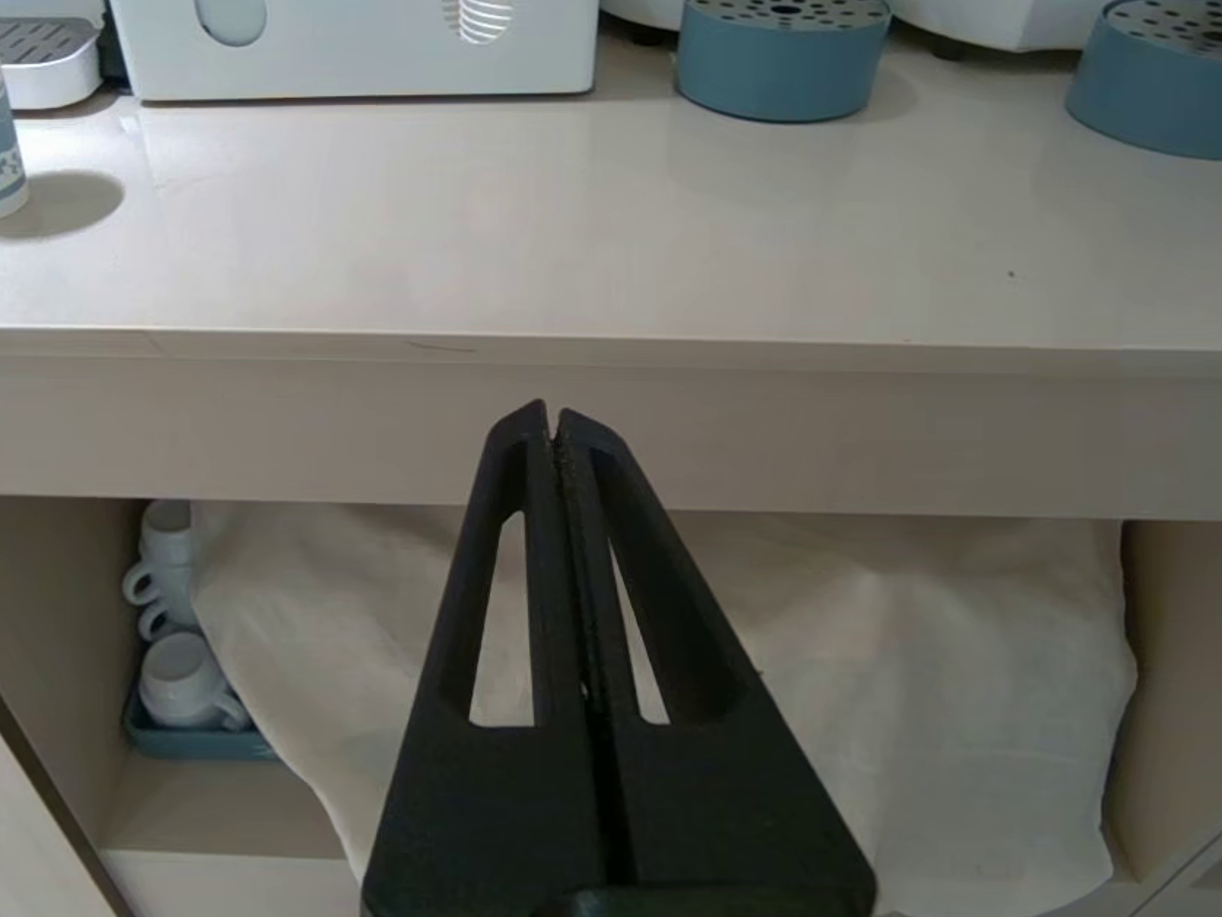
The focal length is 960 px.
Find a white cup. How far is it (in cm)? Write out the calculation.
Location: (187, 699)
Opposite edges: (155, 641), (206, 728)
Size in the image = √((206 - 155)² + (728 - 641)²) = 101 px
True size ≈ 8.1 cm
Depth = focal length · true size / size in the image = 960 · 8.1 / 101 = 77.0 cm
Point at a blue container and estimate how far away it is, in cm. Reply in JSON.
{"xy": [1211, 72], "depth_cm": 48.2}
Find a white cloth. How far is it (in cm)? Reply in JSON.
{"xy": [926, 626], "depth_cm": 65.7}
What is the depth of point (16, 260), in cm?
43.3
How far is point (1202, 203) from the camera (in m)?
0.467
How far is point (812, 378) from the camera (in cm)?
39.2
